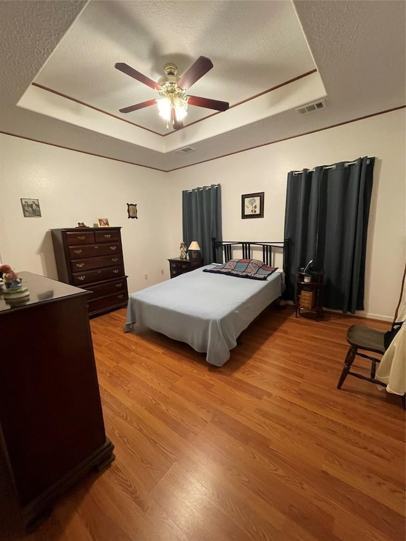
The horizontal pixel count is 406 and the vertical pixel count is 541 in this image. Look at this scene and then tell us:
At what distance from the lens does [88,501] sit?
43.2 inches

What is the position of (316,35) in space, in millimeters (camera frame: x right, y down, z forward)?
(791, -1630, 1487)

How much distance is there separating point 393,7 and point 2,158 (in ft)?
12.7

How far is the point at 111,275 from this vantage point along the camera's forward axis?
352 centimetres

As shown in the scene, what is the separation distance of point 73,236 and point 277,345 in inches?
119

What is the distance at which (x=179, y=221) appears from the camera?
479cm

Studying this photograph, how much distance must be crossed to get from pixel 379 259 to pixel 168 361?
295cm

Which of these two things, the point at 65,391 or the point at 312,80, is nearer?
the point at 65,391

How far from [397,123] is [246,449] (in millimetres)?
3643

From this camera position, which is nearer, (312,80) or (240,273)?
(312,80)

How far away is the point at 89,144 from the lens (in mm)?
3135

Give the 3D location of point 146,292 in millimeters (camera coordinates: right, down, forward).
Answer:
(-721, 282, 2721)

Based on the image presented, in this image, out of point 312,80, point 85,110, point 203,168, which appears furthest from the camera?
point 203,168

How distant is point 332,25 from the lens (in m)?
1.41

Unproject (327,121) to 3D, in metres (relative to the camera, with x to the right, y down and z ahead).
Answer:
(1.58, -1.89, 2.72)

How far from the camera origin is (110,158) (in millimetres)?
3723

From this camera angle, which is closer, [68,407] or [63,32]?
[68,407]

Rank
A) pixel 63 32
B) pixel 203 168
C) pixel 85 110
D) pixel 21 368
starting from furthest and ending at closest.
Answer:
1. pixel 203 168
2. pixel 85 110
3. pixel 63 32
4. pixel 21 368

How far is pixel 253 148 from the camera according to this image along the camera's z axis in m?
3.52

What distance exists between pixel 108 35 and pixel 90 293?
6.90 feet

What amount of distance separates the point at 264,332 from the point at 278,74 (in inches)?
113

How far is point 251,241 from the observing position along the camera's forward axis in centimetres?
381

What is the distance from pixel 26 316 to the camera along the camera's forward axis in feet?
3.05
